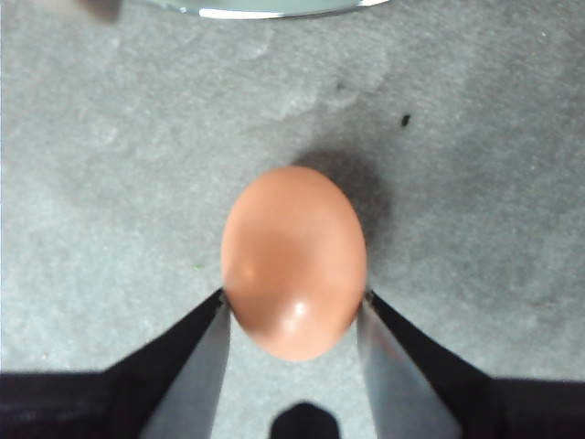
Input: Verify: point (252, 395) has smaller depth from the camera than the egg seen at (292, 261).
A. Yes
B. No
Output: B
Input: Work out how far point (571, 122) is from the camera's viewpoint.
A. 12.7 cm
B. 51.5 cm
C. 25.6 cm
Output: A
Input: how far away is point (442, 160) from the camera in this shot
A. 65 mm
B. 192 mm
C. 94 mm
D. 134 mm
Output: D
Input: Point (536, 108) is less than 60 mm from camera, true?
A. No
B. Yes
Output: A
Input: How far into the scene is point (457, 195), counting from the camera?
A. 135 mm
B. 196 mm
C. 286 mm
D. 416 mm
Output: A
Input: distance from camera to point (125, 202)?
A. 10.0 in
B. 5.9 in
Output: B
